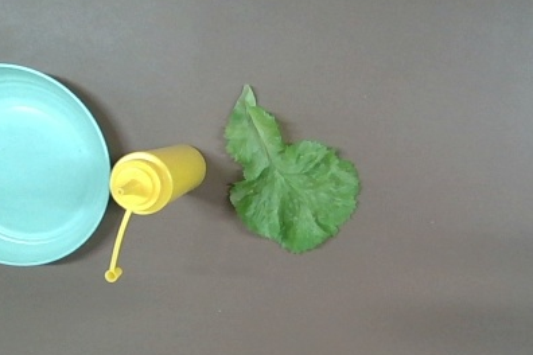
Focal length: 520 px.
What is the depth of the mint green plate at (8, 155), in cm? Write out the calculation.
True span ≈ 19.8 cm
Opposite edges: (10, 65), (10, 264)
Span in pixels = 264 − 65 = 199 px
Distance from the camera = focal length × true span ÷ span in pixels = 520 × 19.8 ÷ 199 = 51.7 cm
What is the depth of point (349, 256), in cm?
54.4
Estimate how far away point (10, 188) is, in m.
0.531
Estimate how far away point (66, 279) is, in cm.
55.8
